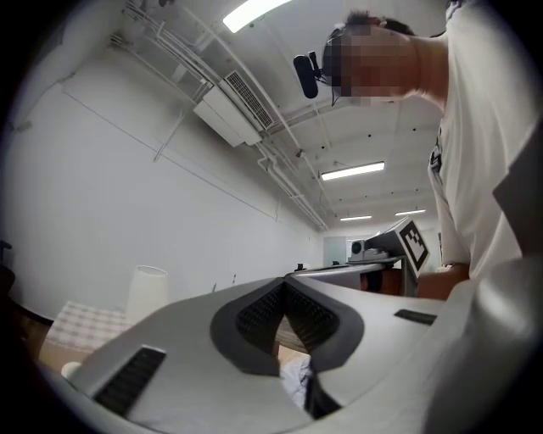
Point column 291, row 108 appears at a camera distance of 67.1in.
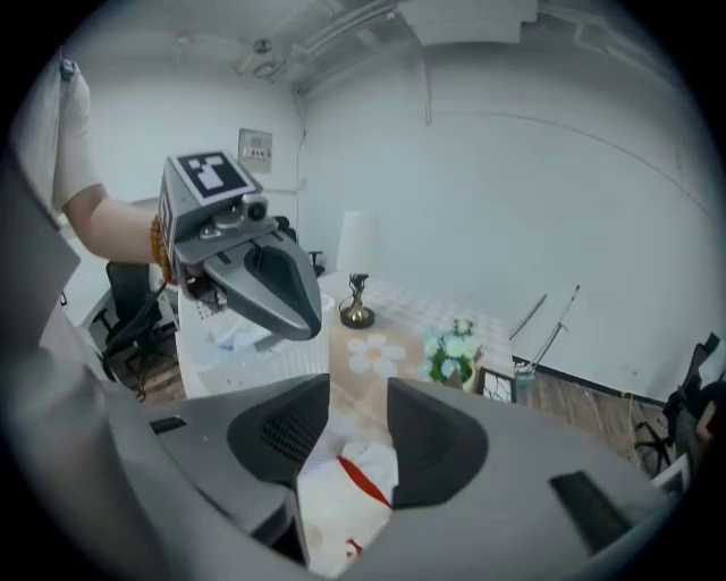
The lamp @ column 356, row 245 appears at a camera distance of 19.2in.
